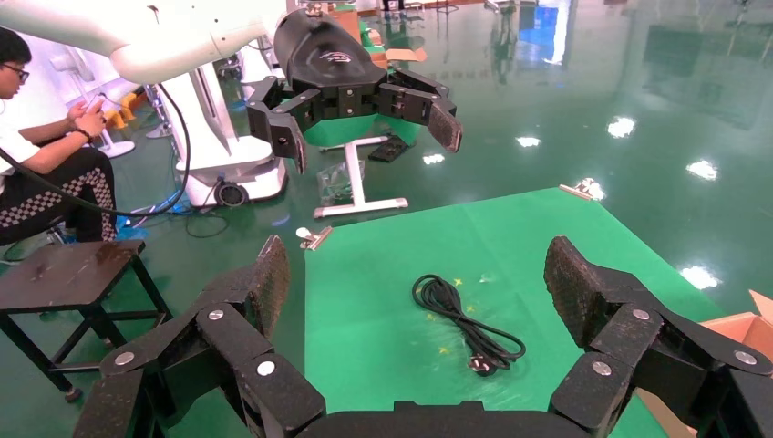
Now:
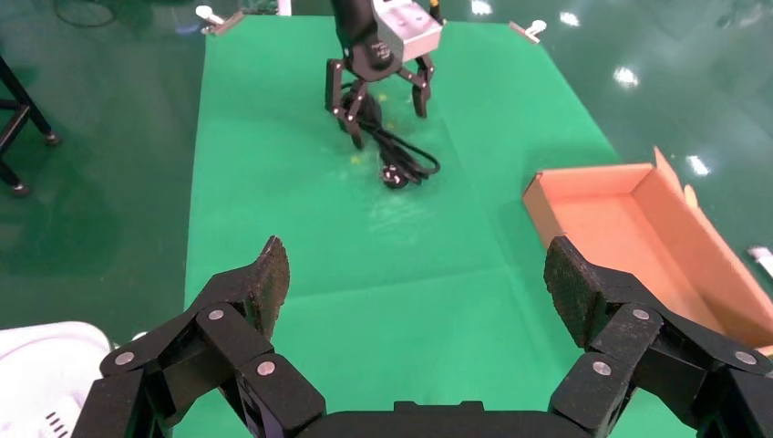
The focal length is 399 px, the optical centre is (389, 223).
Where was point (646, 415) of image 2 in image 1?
out of view
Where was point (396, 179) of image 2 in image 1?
[486, 367]
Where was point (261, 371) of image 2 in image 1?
on the gripper
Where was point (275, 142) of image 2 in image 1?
[370, 343]
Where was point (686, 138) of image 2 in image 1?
out of view
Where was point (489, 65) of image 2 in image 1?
[550, 229]
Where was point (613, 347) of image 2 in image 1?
on the gripper
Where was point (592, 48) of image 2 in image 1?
[651, 168]
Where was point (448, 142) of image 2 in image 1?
[528, 316]
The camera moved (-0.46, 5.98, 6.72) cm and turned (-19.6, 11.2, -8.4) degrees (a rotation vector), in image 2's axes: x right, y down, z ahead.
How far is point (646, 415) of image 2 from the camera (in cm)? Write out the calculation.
In image 1: out of view, so can't triangulate
Depth ~ 37.0 cm
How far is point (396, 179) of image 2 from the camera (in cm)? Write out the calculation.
In image 1: (486, 367)
Lens distortion: small
With the camera's turn undone = (486, 367) rotated by (19.6, -11.2, 8.4) degrees = (392, 229)
Disparity in y = 229 - 179 = 50 px
Pixels from centre = 229 - 223 = 6 px
Depth = (focal length * move down - pixels from centre * move ahead) / disparity = (399 * 5.98 - 6 * 6.72) / 50 = (2386.02 - 40.32) / 50 = 2345.7 / 50 = 46.9 cm
